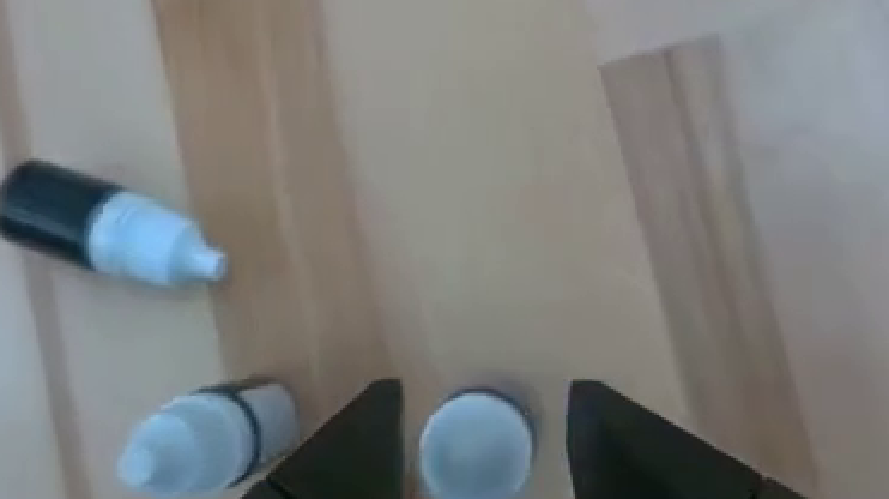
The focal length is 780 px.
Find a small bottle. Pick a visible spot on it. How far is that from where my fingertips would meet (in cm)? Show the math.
Where the fingertips would meet: pixel (486, 409), depth ≈ 10.9 cm
Small bottle: pixel (221, 430), depth ≈ 13.3 cm
Ahead = object depth - fingertip depth = 13.3 - 10.9 = 2.4 cm
Right of the fingertips ≈ -4.3 cm
Down from the fingertips ≈ 0.8 cm
Distance = √(ahead² + right² + down²) = √(2.4² + (-4.3)² + 0.8²) = 5.0 cm
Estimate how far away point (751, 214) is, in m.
0.145
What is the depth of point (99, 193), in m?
0.158
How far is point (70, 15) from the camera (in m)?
0.177
